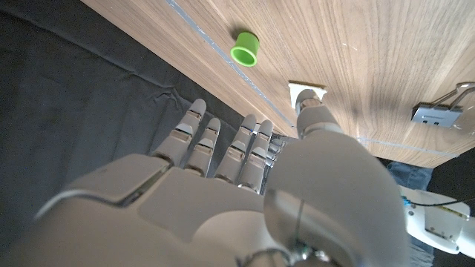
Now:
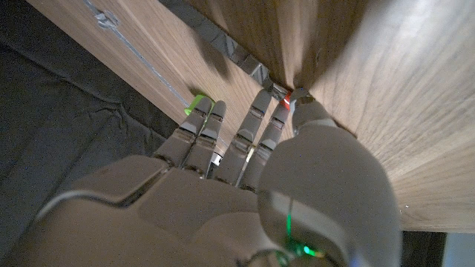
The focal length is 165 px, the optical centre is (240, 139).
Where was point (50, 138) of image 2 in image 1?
[134, 121]
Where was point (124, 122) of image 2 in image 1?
[179, 103]
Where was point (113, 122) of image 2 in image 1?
[171, 103]
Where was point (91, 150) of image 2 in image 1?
[161, 129]
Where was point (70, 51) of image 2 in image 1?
[132, 50]
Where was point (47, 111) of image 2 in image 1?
[127, 101]
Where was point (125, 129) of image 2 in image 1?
[180, 109]
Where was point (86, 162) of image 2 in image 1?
[159, 139]
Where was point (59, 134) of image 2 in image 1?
[138, 118]
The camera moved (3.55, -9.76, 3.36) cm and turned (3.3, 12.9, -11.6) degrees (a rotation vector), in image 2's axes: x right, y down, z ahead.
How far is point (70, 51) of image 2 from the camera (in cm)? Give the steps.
Same point in image 1: (132, 50)
Lens distortion: small, but non-square pixels can throw off triangulation
Depth ≈ 41.5 cm
